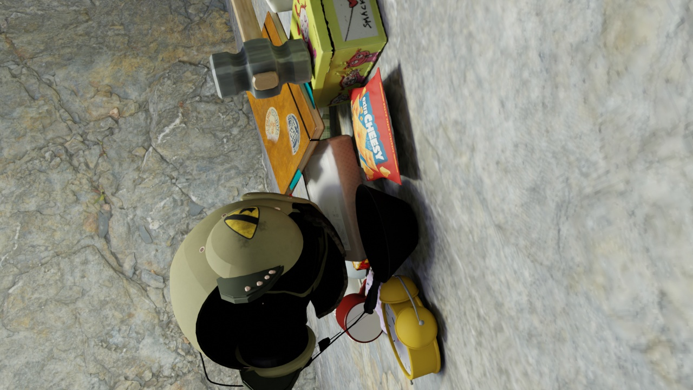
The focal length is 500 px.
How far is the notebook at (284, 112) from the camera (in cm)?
73.5
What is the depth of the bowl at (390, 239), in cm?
61.5
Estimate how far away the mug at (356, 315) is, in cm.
88.9
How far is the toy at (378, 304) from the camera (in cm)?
78.3
